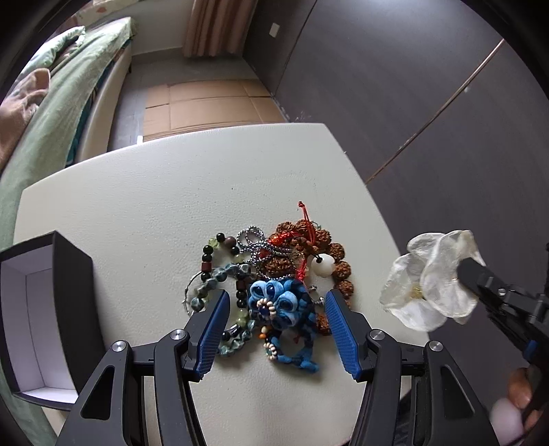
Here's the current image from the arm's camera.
Prompt: what is distance of the white bead located at (325,268) to the camera
(A) 117 centimeters
(B) 16 centimeters
(C) 31 centimeters
(D) 60 centimeters
Response: (B) 16 centimeters

Prompt: will need to grip the white bead located at (325,268), how wide is it
No need to be exact.
Response: 2 centimeters

